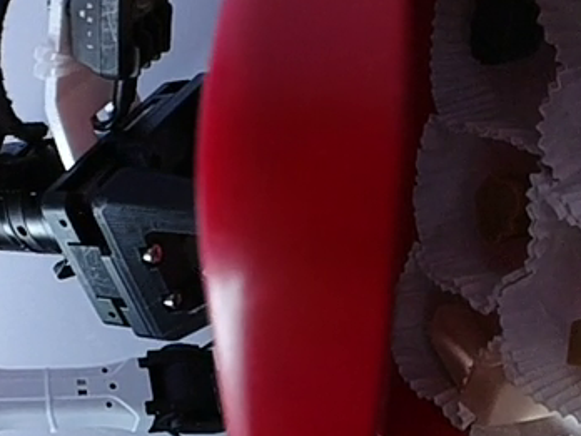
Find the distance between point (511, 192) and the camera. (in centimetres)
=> About 18.9 cm.
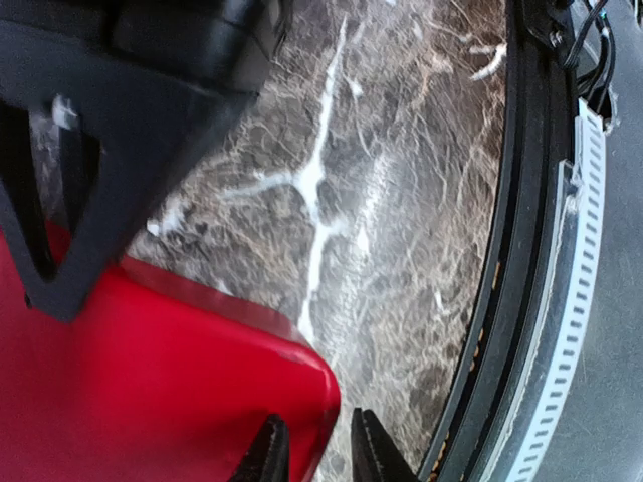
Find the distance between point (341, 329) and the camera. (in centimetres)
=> About 16.5 cm.
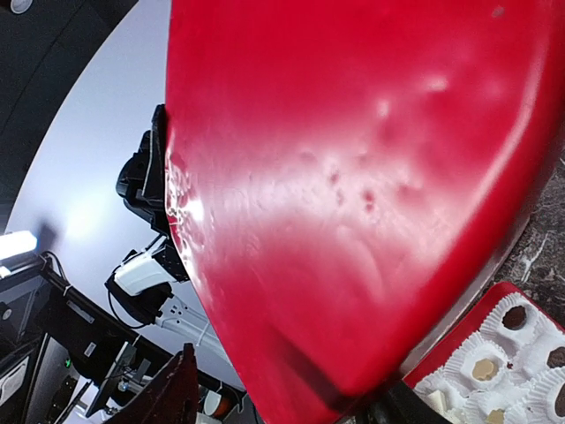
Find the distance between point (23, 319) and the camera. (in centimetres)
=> About 368.0 cm.
